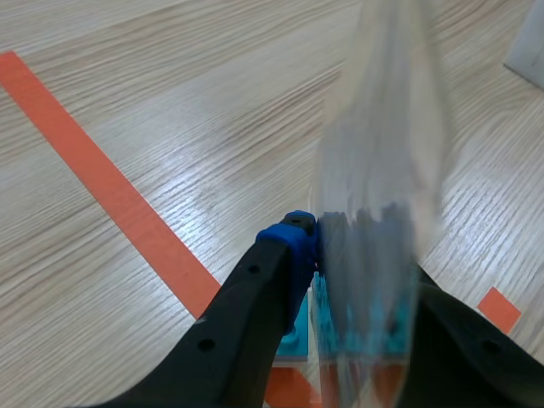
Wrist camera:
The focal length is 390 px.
I want to know how far the surface at (464, 204) is from the camera. Give it in inches. Answer: The surface at (464, 204) appears at a camera distance of 9.8 in.
When you look at this photo, can you tell me which of the two, the surface at (304, 222) or the surface at (163, 171), is positioned farther away from the camera that took it? Answer: Given the surface at (304, 222) and the surface at (163, 171), the farther one from the lens is the surface at (163, 171).
Say the depth of the surface at (47, 93). Give it in inches. Answer: The picture puts the surface at (47, 93) at a depth of 10.3 in.
which is nearer, the surface at (194, 67) or the surface at (288, 313) Answer: Measured from the camera, the closer of the surface at (194, 67) and the surface at (288, 313) is the surface at (288, 313).
Give me the depth of the surface at (316, 250). Give it in inches. Answer: The camera is separated from the surface at (316, 250) by 5.4 in.
how far between the surface at (194, 67) and the surface at (304, 222)
Give it in inches. Answer: A straight line from the surface at (194, 67) to the surface at (304, 222) would be 7.8 in long.
